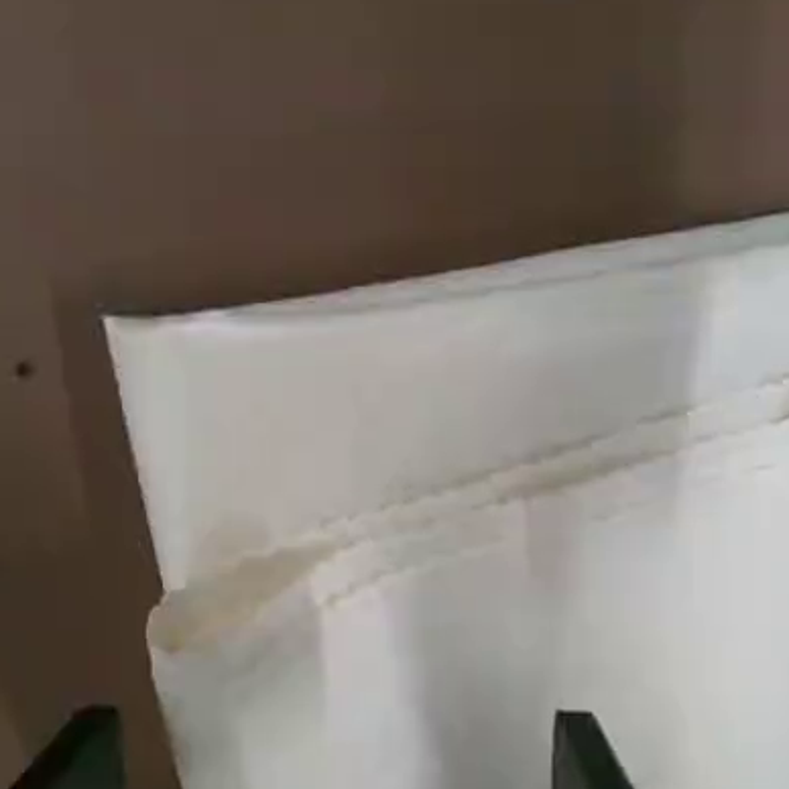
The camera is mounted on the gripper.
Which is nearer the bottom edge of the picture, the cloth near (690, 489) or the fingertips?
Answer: the fingertips
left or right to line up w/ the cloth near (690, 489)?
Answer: right
